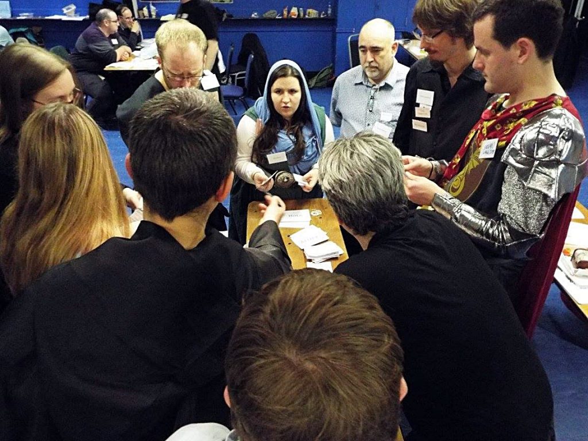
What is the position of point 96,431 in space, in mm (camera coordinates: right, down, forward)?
(-461, 492, 1131)

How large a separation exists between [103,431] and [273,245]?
2.39ft

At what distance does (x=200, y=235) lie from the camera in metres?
1.20

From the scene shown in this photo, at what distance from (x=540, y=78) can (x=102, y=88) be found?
19.6 ft

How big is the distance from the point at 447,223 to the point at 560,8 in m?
0.84

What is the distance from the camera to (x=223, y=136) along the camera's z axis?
119cm

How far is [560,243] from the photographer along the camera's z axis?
71.6 inches

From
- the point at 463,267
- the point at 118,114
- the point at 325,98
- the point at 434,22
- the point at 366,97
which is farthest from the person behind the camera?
the point at 325,98

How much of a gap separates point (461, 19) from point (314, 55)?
6797 mm

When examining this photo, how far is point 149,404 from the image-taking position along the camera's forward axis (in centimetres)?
112

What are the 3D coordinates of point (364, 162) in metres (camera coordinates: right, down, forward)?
(0.23, -0.18, 1.55)

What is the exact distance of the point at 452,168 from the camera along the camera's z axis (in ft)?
7.05

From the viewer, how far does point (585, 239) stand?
2.50 meters

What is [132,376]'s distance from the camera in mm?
1093

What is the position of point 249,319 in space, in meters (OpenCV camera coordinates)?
(-0.07, 0.16, 0.80)

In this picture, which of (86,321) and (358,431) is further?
(86,321)

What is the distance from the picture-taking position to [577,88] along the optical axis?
25.6ft

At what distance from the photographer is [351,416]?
0.70 m

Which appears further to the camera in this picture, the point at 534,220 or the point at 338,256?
the point at 338,256

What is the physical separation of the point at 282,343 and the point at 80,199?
96 centimetres

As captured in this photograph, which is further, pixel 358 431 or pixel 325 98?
pixel 325 98

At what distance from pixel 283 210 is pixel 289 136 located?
37.8 inches

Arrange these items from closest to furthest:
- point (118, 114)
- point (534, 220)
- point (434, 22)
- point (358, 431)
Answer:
1. point (358, 431)
2. point (534, 220)
3. point (434, 22)
4. point (118, 114)
